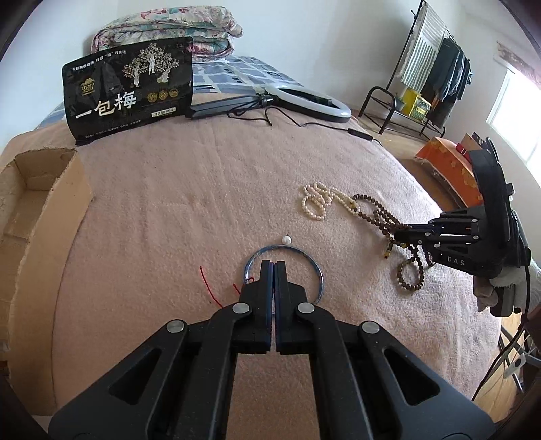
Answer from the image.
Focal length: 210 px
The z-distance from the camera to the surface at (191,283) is 15.3 cm.
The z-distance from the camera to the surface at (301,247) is 20.2 cm.
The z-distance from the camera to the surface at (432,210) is 32.4 cm.
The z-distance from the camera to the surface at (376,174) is 34.1 cm.
